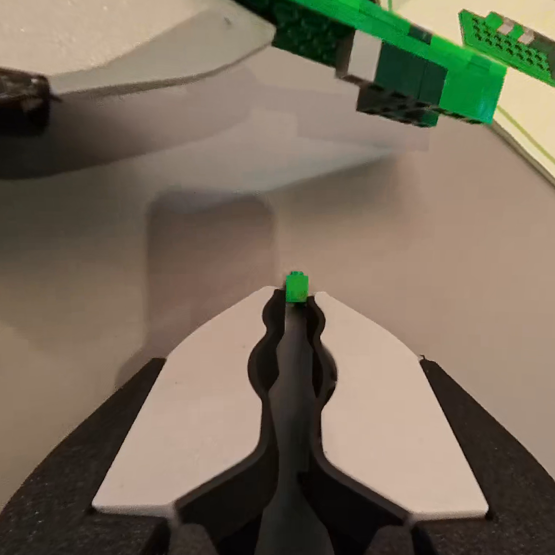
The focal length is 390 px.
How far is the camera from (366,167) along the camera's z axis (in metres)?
0.17

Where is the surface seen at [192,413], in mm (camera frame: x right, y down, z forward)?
(-17, 28, 78)

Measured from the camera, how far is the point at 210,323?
10.8cm

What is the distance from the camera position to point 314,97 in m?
0.17

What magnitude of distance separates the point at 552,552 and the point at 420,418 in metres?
0.03

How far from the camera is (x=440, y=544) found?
53 mm

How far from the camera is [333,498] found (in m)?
0.07

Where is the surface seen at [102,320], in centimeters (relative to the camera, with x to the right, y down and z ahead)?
(-6.2, 1.7, 14.2)

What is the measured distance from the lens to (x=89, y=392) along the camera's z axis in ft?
0.44

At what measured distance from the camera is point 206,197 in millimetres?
159

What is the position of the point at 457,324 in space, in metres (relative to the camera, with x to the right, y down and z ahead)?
(0.071, 0.019, 0.149)

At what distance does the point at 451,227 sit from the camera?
0.528 ft

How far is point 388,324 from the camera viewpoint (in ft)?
0.48
